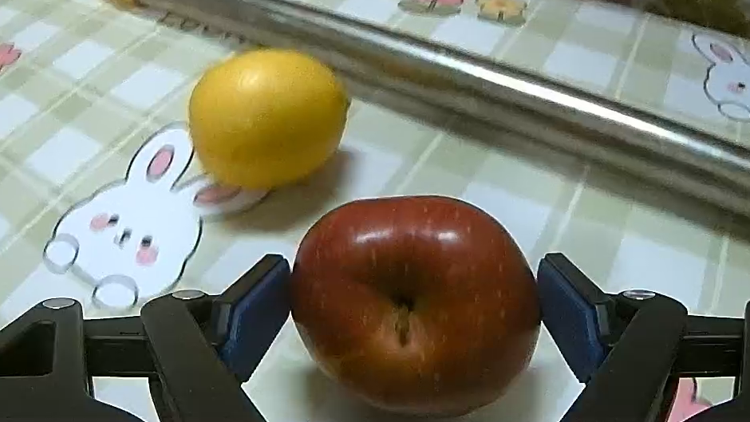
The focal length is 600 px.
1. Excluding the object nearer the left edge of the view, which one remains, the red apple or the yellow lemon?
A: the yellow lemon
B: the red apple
B
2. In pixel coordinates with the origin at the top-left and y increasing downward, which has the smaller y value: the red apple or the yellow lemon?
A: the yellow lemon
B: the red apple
A
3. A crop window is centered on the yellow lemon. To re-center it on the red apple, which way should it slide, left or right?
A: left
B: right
B
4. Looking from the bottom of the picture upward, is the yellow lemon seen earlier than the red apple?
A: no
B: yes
A
